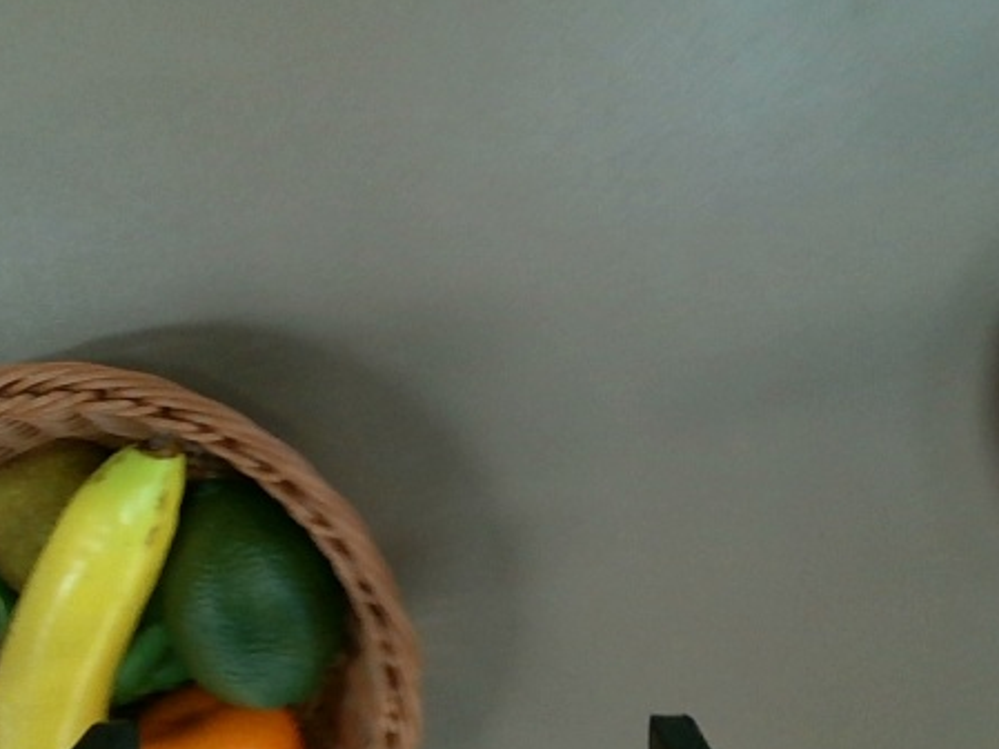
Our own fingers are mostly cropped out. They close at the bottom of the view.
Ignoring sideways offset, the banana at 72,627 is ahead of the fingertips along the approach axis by 5in.
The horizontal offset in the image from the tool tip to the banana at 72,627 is 4in left.
